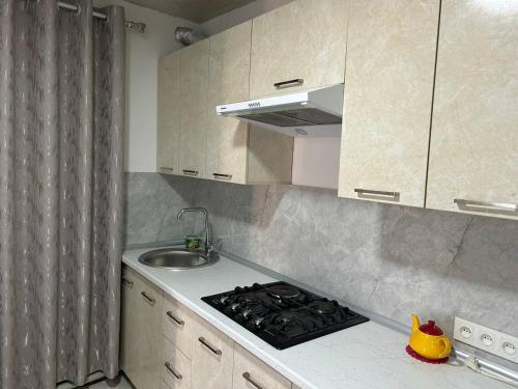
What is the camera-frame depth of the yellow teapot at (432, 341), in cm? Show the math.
Opposite edges: (408, 339), (452, 347)
Physical size across the view ≈ 15.6 cm
Size in pixels = √((452 − 408)² + (347 − 339)²) = 45 px
Focal length ≈ 360 px
Distance from the camera = focal length × physical size ÷ size in pixels = 360 × 15.6 ÷ 45 = 124.8 cm
